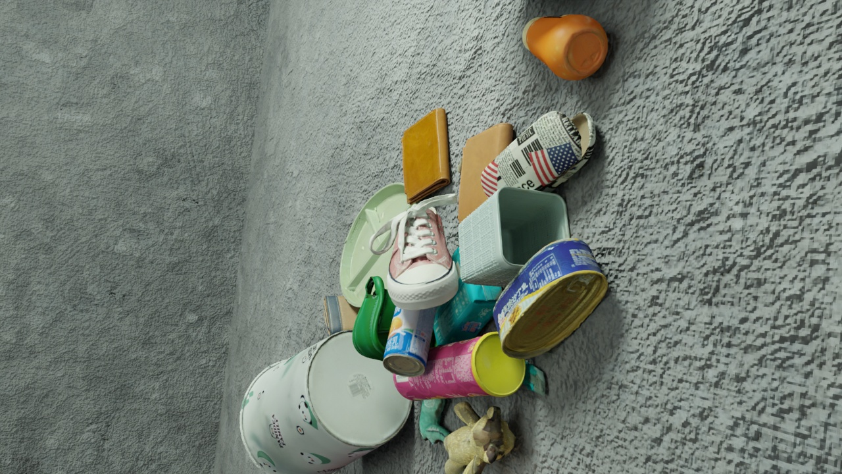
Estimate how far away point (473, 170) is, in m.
0.798
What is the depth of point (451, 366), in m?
0.723
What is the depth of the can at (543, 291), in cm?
63.0
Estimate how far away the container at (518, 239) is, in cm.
69.4
